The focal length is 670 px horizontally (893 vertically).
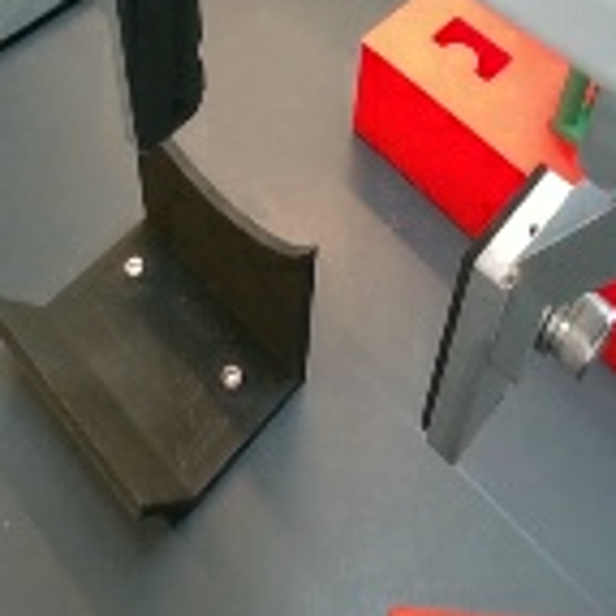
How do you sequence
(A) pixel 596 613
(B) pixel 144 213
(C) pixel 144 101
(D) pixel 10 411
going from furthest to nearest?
(B) pixel 144 213
(D) pixel 10 411
(A) pixel 596 613
(C) pixel 144 101

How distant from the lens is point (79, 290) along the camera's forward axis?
35.4cm

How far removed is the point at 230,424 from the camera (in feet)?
1.052

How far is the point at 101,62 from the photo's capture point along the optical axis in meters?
0.458

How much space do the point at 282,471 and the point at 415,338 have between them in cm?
9.4

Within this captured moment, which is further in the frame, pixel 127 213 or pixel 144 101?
pixel 127 213

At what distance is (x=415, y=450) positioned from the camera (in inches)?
12.97

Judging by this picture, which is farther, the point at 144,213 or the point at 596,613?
the point at 144,213

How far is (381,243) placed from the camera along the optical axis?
1.292 ft

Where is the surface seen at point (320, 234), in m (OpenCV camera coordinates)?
(0.007, -0.031, 0.394)

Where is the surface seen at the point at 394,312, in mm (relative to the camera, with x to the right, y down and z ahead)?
(46, 2, 370)

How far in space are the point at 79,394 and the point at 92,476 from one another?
0.104 feet

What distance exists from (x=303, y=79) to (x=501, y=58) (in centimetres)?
12.8

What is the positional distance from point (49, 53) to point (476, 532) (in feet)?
1.183

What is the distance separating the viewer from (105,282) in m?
0.358

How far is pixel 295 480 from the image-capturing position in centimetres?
31.6

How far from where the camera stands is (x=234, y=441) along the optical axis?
1.039ft

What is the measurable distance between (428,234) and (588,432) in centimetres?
12.0

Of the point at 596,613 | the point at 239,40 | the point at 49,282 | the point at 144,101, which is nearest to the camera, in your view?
the point at 144,101

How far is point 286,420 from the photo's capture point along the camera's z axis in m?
0.333

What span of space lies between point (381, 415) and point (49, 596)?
0.553 feet

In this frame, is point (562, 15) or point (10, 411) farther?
point (10, 411)

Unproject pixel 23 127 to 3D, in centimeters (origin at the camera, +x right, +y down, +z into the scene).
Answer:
(-18.1, -8.6, 42.2)
